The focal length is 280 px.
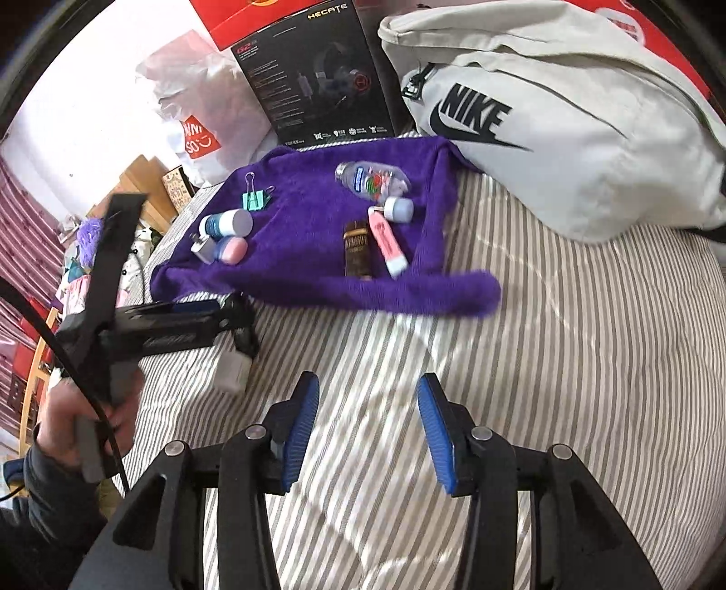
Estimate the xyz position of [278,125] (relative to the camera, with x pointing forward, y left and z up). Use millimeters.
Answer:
(380, 154, 310)

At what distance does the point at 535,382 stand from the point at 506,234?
0.428 ft

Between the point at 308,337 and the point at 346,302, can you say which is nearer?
the point at 346,302

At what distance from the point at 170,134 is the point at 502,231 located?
0.578m

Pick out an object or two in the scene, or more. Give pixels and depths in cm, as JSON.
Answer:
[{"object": "grey Nike bag", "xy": [558, 136], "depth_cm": 13.6}, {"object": "black headset box", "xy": [318, 77], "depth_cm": 28.8}]

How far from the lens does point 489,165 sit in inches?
8.92

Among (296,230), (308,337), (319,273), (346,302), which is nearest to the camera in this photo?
(346,302)

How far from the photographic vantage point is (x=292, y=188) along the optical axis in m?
0.341

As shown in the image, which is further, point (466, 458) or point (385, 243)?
point (385, 243)

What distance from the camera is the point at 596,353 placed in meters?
0.149

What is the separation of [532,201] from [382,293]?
0.538 ft

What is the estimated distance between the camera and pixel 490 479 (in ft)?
0.185

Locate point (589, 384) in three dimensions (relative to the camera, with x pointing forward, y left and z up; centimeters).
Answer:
(14.1, -15.0, -5.2)

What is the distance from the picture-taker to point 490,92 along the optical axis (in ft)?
0.562

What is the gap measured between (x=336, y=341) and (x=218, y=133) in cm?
39.8

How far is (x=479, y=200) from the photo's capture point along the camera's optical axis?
24.7 cm

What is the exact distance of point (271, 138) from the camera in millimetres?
410

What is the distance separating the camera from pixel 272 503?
15.6cm
